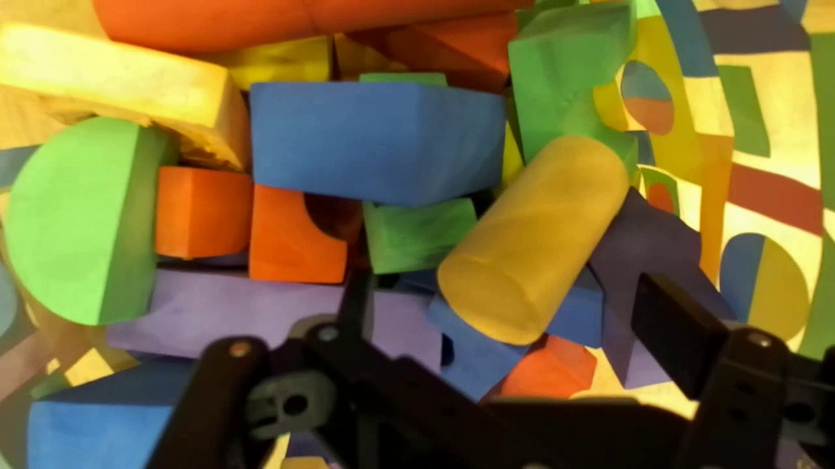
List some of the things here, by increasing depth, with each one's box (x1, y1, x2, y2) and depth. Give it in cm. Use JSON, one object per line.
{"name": "blue arch block", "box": [250, 82, 506, 206], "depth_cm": 15.6}
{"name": "yellow rectangular block", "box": [0, 23, 250, 171], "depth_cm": 16.6}
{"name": "green foam block", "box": [5, 117, 178, 325], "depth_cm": 17.7}
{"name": "blue arch block", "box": [28, 358, 192, 469], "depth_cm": 17.7}
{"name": "green foam block", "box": [509, 2, 637, 173], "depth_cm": 17.9}
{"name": "green foam block", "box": [363, 198, 478, 274], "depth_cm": 18.6}
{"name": "orange cube block", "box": [347, 12, 518, 93], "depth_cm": 18.9}
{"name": "blue rectangular block", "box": [427, 295, 530, 401], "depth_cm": 19.2}
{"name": "green foam block", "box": [359, 72, 448, 86], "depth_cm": 19.4}
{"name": "blue rectangular block", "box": [546, 267, 603, 348], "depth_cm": 19.4}
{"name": "orange arch block", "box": [249, 184, 362, 283], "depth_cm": 19.5}
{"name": "orange arch block", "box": [156, 166, 253, 259], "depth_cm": 20.0}
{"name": "purple foam block", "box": [589, 189, 734, 389], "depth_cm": 20.2}
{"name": "yellow rectangular block", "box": [194, 36, 332, 91], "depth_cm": 20.4}
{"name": "purple foam block", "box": [108, 269, 442, 372], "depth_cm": 21.1}
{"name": "orange arch block", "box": [499, 336, 597, 399], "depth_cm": 23.7}

